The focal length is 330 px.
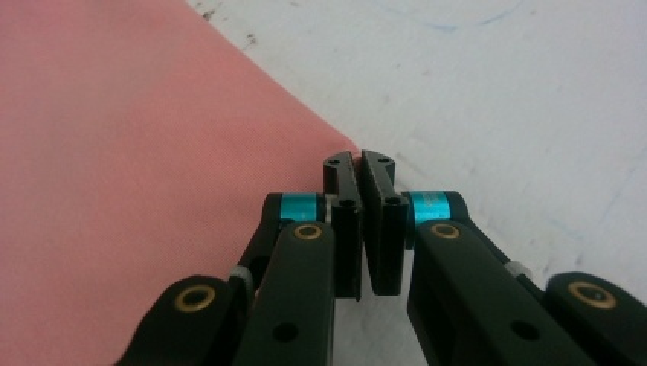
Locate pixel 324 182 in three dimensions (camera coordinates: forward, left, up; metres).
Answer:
(0.108, -0.001, 0.001)

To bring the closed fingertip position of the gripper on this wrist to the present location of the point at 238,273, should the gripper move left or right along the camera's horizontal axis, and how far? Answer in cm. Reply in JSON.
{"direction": "left", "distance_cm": 2.6}

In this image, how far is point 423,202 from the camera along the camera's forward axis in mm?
85

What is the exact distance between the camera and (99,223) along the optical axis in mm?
115

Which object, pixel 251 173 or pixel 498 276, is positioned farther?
pixel 251 173

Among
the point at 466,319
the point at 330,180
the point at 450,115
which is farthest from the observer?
the point at 450,115

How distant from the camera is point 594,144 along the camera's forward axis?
0.397 feet

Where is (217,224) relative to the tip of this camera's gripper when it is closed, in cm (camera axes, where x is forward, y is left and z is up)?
(0.2, 4.5, -0.6)

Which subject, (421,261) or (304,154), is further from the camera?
(304,154)

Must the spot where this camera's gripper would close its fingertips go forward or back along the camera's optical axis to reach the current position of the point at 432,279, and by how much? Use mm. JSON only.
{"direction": "back", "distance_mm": 45}

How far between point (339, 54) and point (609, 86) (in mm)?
111

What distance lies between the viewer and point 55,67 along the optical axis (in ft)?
0.52

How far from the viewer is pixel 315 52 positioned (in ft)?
0.50

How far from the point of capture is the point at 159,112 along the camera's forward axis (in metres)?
0.14

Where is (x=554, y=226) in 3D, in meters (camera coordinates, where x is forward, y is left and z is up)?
(0.109, -0.077, -0.014)

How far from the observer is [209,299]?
58mm

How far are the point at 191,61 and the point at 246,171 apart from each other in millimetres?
71

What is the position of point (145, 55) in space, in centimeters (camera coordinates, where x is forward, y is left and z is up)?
(16.0, 8.6, 6.2)

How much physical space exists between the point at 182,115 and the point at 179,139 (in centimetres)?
1.3

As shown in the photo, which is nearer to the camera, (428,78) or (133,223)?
(133,223)

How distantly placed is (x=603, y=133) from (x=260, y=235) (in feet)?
0.43

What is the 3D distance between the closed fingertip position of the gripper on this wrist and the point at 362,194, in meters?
0.01

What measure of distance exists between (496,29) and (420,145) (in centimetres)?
7.3

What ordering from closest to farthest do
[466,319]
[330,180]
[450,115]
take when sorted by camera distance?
[466,319], [330,180], [450,115]

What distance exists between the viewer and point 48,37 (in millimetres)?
169

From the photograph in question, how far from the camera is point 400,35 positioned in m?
0.15

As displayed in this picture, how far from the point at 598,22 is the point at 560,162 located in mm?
79
